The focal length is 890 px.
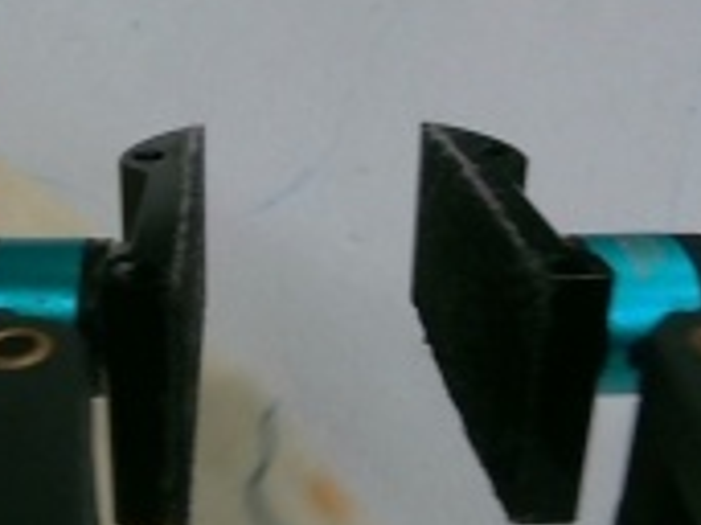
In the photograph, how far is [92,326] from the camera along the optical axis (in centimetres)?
7.6

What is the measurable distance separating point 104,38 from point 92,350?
0.122 metres

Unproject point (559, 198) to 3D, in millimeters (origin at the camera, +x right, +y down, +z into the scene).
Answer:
(43, -14, 194)

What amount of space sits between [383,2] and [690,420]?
158 millimetres

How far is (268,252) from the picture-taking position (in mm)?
168

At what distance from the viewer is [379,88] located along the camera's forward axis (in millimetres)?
194

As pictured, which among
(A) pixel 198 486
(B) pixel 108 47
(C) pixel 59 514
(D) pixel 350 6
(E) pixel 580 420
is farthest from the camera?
(D) pixel 350 6

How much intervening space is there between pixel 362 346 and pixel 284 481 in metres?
0.029

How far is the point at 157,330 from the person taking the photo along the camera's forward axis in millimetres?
75

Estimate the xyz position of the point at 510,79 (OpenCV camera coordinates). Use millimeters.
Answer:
(36, -42, 207)

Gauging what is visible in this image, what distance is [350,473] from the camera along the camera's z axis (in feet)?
0.506

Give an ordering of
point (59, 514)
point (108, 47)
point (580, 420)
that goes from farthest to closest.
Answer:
point (108, 47) > point (580, 420) > point (59, 514)

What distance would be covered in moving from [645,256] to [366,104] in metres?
0.116

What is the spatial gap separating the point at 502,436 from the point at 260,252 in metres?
0.089

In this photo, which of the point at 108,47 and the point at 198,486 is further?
the point at 108,47

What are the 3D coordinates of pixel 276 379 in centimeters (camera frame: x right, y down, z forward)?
(-1.3, 2.0, 15.8)

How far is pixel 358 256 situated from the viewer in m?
0.174

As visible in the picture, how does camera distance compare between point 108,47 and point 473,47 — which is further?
point 473,47

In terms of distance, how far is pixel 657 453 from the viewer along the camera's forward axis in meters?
0.073

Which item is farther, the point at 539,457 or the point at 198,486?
the point at 198,486

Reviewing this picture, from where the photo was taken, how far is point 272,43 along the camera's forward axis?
0.628ft

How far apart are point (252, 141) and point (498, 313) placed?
0.103 metres

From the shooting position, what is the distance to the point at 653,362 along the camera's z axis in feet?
0.242
